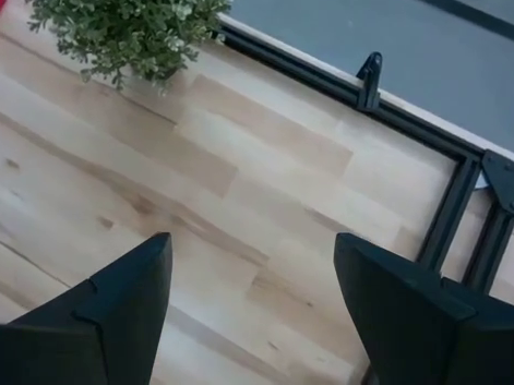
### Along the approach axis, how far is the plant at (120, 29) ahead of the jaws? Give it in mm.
258 millimetres

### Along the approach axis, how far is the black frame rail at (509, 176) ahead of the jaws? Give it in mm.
293 millimetres

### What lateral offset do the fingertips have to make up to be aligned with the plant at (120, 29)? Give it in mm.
left: 110 millimetres

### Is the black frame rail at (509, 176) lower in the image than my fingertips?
no

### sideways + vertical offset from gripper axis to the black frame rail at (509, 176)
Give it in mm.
right: 315 millimetres; down: 73 millimetres

